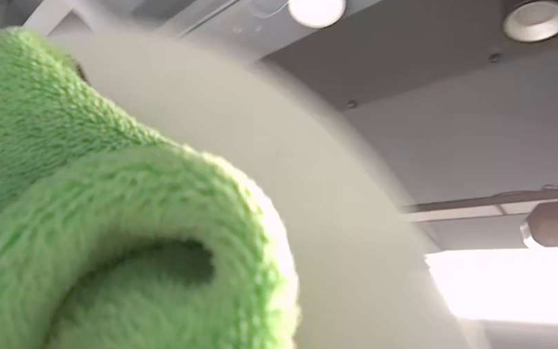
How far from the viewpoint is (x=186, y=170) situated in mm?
62

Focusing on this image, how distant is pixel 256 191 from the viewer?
0.07m

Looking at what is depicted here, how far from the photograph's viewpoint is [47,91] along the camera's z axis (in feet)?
0.22

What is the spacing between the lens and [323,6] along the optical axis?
6.698ft
